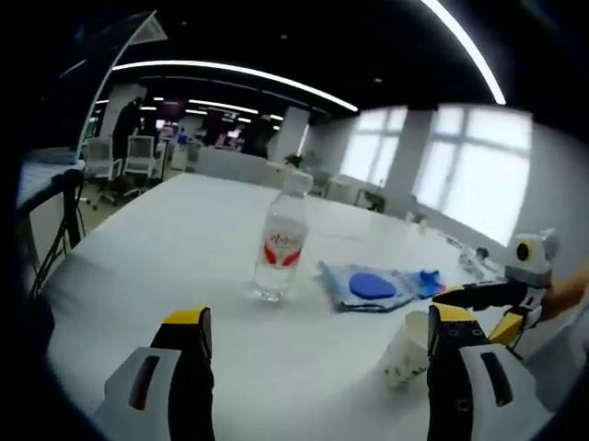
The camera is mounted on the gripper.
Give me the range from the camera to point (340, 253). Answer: 49.8 cm
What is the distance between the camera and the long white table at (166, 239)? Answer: 29.6 cm
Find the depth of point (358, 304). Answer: 29.3 cm
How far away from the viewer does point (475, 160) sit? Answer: 179.9 cm
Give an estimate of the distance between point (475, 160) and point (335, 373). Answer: 282.9 cm
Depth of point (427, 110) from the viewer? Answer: 248.5 cm
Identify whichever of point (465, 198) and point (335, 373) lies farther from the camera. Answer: point (465, 198)
